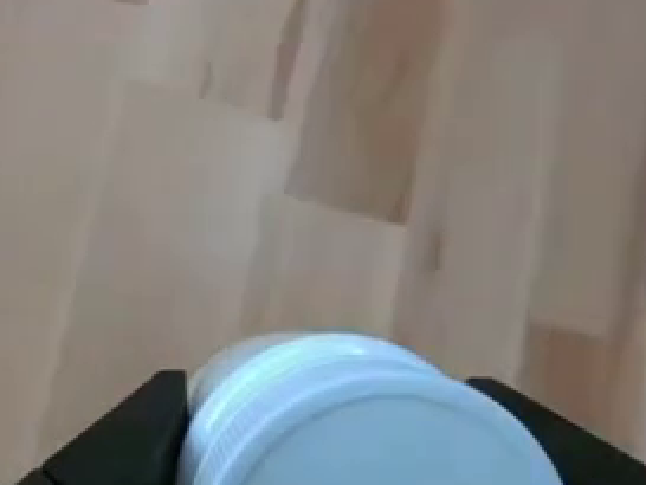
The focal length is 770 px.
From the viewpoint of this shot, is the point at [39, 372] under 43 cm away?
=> yes
